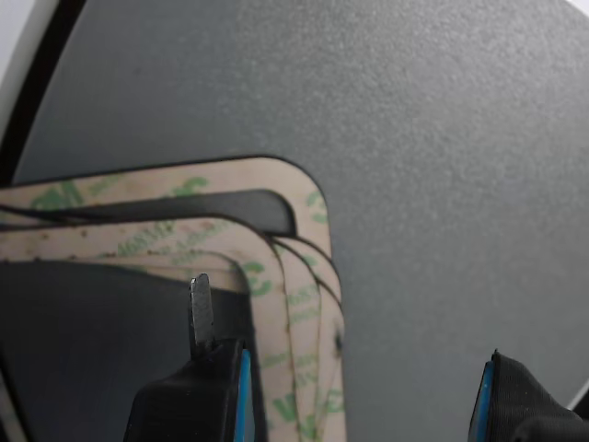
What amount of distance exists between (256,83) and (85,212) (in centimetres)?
7.8

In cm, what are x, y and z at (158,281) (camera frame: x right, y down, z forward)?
(-5.5, 1.7, 23.3)

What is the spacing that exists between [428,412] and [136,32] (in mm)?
188

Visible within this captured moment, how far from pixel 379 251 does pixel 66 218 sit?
0.380ft

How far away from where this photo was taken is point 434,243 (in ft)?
0.748

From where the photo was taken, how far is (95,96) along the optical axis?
20.8 centimetres

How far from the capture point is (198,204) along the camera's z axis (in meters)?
0.221

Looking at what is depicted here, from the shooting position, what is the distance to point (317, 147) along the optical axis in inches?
8.51

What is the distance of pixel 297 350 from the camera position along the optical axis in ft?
0.695

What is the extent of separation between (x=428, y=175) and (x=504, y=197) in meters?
0.031

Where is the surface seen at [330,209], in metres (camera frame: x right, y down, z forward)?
(0.009, -0.009, 0.223)

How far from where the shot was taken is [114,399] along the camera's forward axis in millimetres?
252

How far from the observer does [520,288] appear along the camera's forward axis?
234 mm

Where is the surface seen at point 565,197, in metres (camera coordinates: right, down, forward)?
(0.099, -0.014, 0.222)

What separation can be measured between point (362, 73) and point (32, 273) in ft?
0.483

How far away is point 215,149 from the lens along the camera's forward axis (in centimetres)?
21.6

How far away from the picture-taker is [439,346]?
0.242 meters

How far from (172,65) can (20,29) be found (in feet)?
0.204
